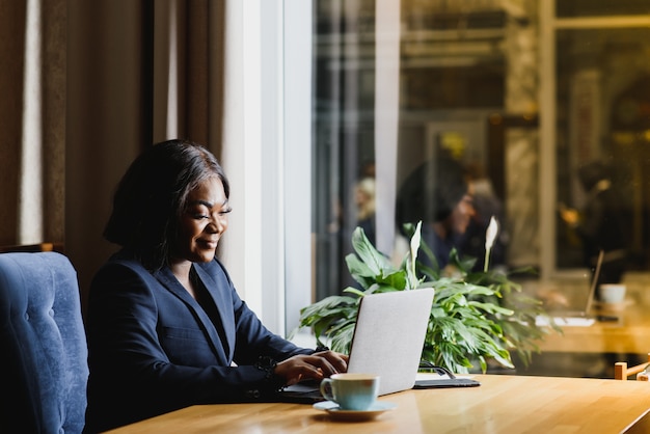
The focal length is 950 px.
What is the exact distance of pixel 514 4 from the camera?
414cm

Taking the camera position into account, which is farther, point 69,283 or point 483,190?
point 483,190

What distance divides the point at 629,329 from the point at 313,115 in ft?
4.49

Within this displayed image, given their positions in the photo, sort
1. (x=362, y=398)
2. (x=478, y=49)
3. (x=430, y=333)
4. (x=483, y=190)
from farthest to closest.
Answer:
(x=478, y=49)
(x=483, y=190)
(x=430, y=333)
(x=362, y=398)

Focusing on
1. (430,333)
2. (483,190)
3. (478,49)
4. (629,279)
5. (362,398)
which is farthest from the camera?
(478,49)

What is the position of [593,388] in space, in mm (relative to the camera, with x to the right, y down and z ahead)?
(600, 384, 2117)

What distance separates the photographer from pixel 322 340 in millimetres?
3426

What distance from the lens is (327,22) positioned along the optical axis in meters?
3.59

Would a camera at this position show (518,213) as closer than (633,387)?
No

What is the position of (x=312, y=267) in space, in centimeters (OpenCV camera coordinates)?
(-5, 19, 348)

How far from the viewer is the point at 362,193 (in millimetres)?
3596

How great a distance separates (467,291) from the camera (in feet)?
9.34

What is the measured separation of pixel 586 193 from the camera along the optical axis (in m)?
3.78

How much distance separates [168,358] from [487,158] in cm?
311

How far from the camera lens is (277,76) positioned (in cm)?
333

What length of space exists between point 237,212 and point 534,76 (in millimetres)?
2786

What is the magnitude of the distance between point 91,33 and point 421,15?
175 cm

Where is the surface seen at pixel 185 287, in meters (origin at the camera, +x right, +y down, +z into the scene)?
(-0.36, 0.18, 2.41)

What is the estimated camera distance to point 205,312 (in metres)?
2.41

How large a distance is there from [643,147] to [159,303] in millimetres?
1846

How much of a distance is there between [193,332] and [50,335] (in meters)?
0.37

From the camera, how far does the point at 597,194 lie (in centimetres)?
370

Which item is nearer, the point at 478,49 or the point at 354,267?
the point at 354,267
